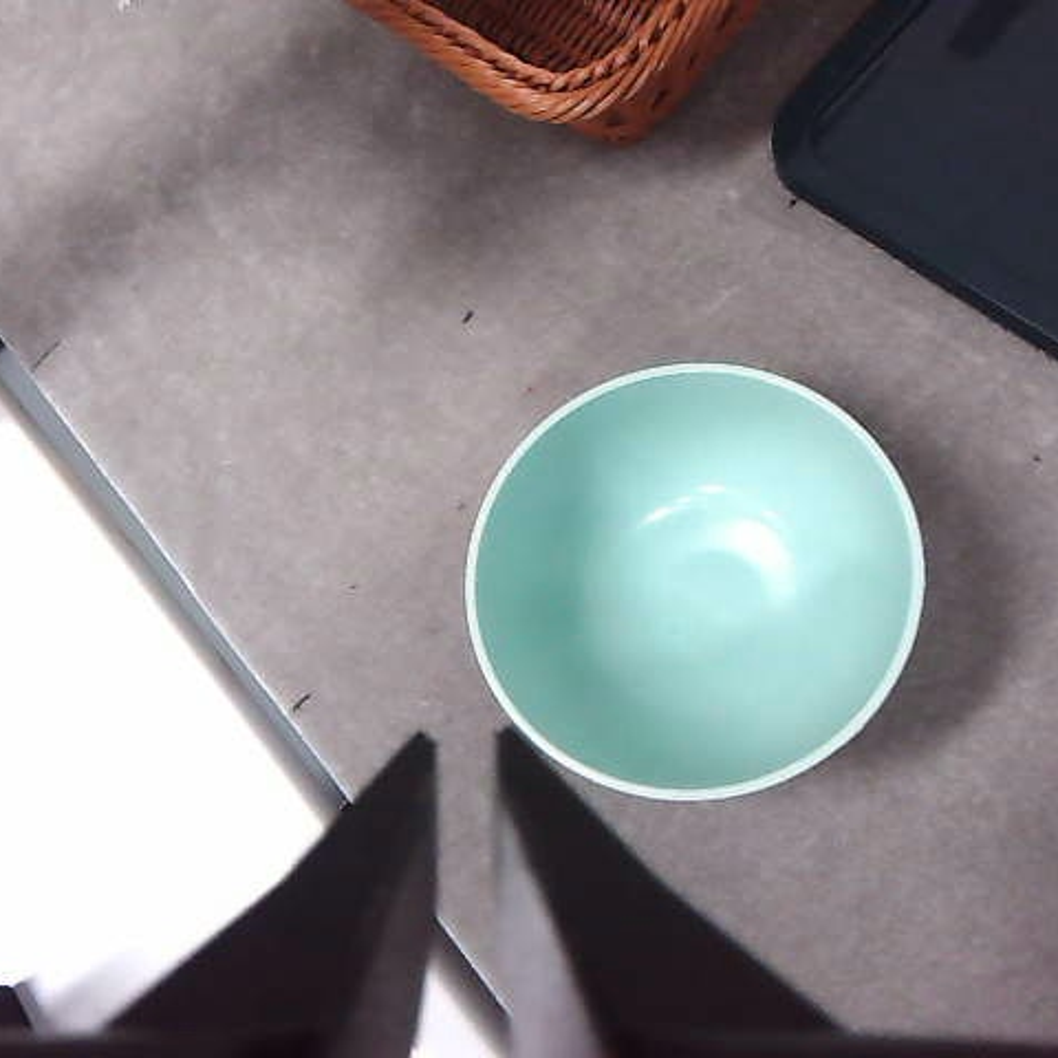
* **the bowl span across:** 11.6 centimeters
* **more remote of the bowl and the white stand:** the white stand
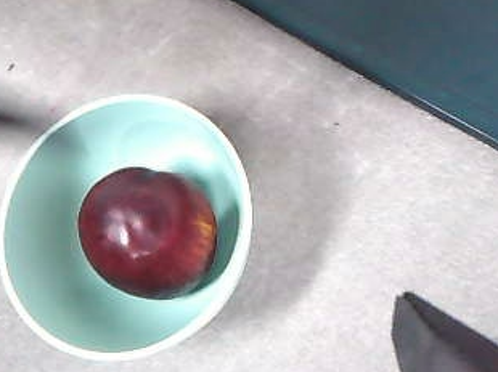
* **the plum span across:** 6.2 centimeters
